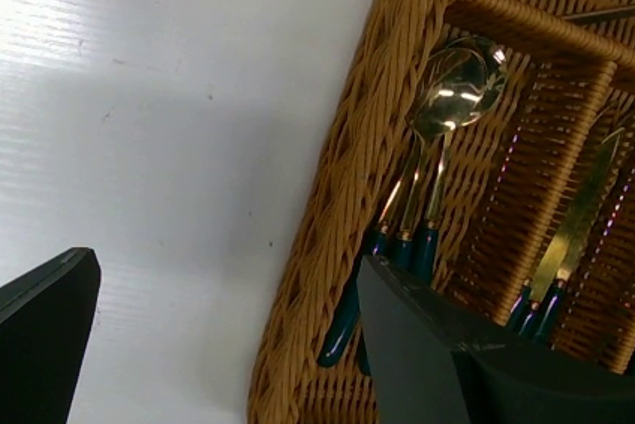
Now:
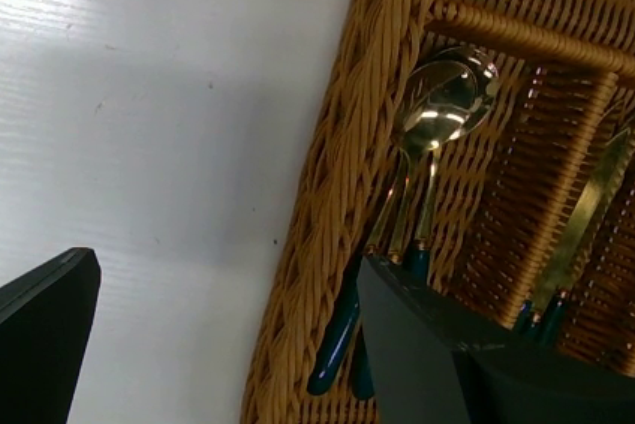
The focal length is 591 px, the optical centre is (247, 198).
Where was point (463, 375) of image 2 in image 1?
on the gripper
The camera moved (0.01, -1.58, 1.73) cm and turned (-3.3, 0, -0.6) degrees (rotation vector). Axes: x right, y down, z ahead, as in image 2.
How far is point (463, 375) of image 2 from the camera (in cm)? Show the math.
Same point in image 1: it moves with the camera, so can't triangulate
Depth by eye ≈ 7.8 cm
